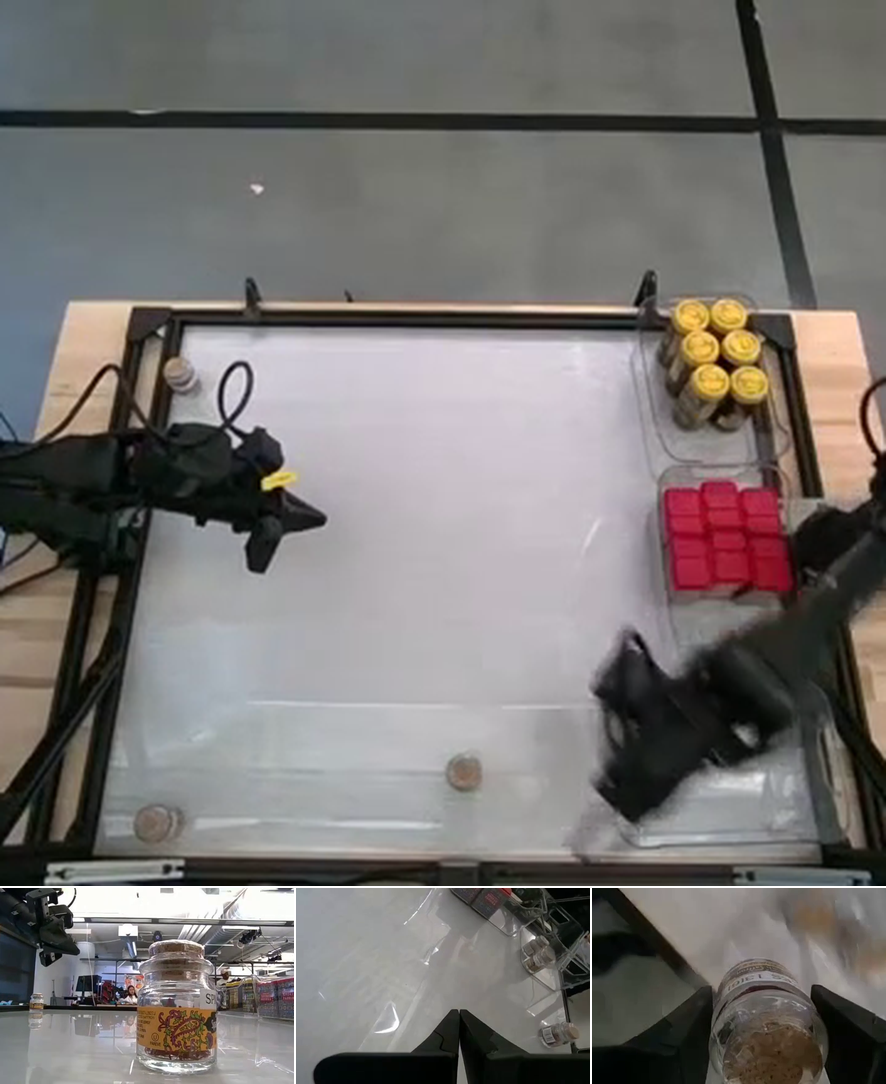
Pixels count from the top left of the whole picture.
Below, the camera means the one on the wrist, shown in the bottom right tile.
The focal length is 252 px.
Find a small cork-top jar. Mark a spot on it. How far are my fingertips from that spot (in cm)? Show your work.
Where the fingertips would meet: pixel (763, 996), depth ~ 10.9 cm
Small cork-top jar: pixel (768, 1030), depth ~ 7.5 cm
Forward = object depth - fingertip depth = 7.5 - 10.9 = -3.4 cm
Right of the fingertips ~ -0.2 cm
Down from the fingertips ~ 0.4 cm
Straight-line distance = sqrt(forward**2 + right**2 + down**2) = sqrt((-3.4)**2 + (-0.2)**2 + 0.4**2) = 3.4 cm
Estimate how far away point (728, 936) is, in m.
0.273
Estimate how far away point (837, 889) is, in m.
0.236
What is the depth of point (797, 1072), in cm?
7.8
